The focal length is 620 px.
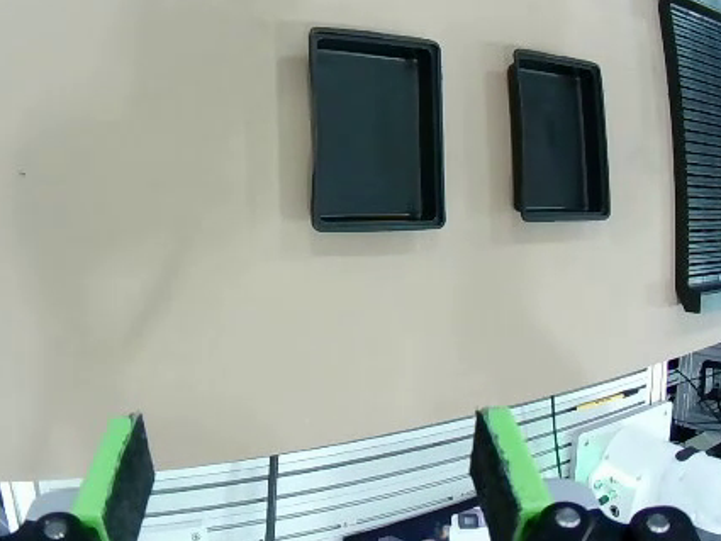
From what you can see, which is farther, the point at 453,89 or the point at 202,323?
the point at 453,89

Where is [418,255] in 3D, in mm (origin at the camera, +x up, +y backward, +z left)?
(15, -621, -59)

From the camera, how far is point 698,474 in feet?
2.59

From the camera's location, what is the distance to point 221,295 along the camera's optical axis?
0.54m

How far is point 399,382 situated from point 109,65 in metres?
0.42

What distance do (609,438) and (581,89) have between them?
0.58 metres

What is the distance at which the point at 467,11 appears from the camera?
631 mm

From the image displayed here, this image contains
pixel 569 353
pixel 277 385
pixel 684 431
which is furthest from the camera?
pixel 684 431

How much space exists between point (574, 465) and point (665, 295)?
312mm

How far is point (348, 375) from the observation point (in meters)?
0.60

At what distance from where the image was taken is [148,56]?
495 mm

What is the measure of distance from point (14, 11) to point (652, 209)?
0.79m

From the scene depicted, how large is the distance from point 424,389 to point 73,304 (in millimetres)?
361

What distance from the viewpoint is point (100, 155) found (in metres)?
0.48

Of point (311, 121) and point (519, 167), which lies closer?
point (311, 121)

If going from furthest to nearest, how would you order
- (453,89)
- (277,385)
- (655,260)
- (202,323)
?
(655,260) > (453,89) > (277,385) > (202,323)

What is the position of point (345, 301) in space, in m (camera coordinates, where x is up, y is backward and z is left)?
(-0.030, -0.591, 0.014)

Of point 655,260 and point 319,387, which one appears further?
point 655,260

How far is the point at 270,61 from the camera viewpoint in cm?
54.3

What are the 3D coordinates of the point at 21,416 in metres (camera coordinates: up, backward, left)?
(-0.132, -0.468, 0.294)

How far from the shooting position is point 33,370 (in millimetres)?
472

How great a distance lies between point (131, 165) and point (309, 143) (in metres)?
0.17

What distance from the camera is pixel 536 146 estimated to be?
679 millimetres
